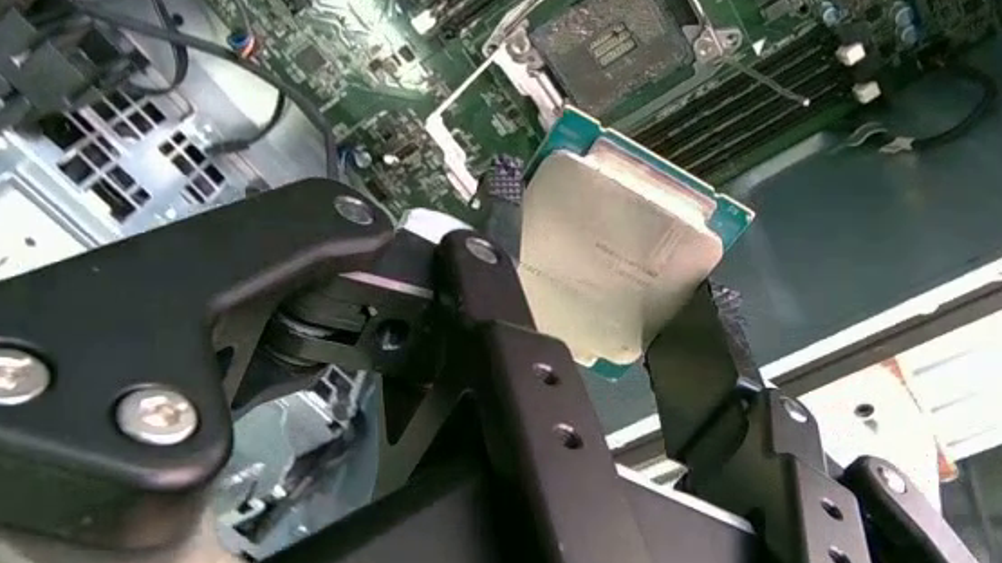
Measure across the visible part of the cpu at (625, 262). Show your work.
Actual span ≈ 4.0 cm
Edges: (522, 201), (685, 297)
Span in pixels = √((685 − 522)² + (297 − 201)²) = 189 px
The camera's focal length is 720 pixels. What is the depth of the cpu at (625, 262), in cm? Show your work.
Depth = focal length × actual span / span in pixels = 720 × 4.0 / 189 = 15.2 cm
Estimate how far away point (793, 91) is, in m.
0.335
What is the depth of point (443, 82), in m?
0.340
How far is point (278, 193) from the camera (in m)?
0.099
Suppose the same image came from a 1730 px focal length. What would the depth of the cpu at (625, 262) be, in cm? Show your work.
Depth = focal length × actual span / span in pixels = 1730 × 4.0 / 189 = 36.6 cm
